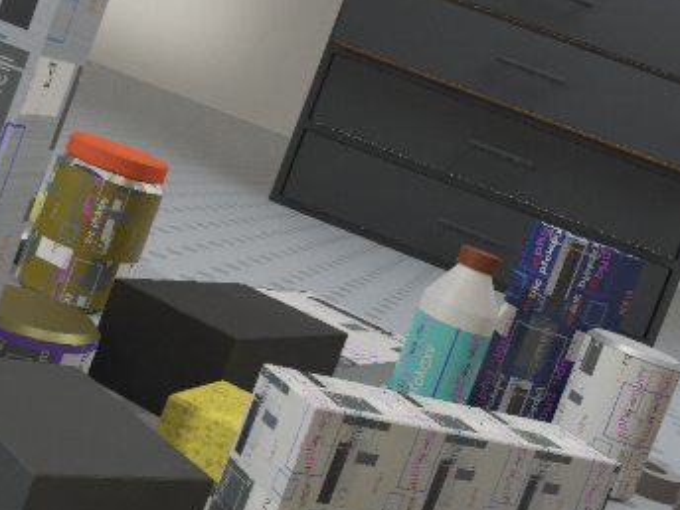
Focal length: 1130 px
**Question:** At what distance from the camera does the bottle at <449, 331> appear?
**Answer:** 81.3 centimeters

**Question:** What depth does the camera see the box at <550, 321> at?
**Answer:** 86.5 centimeters

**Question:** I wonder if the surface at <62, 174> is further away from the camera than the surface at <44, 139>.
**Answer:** Yes

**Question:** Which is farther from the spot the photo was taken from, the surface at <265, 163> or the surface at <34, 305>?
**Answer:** The surface at <265, 163>

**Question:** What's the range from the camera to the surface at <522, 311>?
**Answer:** 86.9 centimeters

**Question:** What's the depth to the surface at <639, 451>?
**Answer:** 83.3 centimeters

